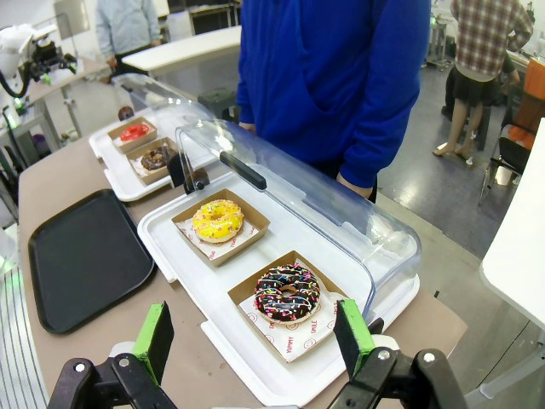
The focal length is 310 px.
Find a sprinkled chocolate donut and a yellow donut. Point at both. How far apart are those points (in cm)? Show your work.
Sprinkled chocolate donut: at (278, 307), depth ≈ 41.2 cm
Yellow donut: at (218, 219), depth ≈ 55.3 cm
Gap in the image plane ≈ 15.9 cm
Depth gap = 55.3 − 41.2 = 14.1 cm
Total distance = √(gap in the image plane² + depth gap²) = √(15.9² + 14.1²) = 21.3 cm
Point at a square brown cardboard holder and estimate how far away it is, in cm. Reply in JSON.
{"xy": [256, 219], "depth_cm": 56.1}
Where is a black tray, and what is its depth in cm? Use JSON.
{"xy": [89, 259], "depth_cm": 53.9}
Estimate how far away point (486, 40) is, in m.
1.354
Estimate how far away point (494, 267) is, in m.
0.477
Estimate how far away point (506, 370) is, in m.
0.982
